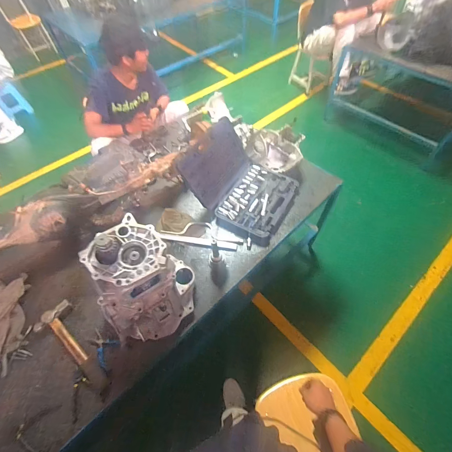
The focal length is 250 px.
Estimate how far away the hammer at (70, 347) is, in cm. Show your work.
Edge pixels: (41, 315), (108, 383)
Actual size across the line of sight ~ 32.9 cm
Apparent size = sqrt((108 - 41)**2 + (383 - 315)**2) = 95 px
Distance = focal length * actual size / apparent size = 250 * 32.9 / 95 = 86.6 cm
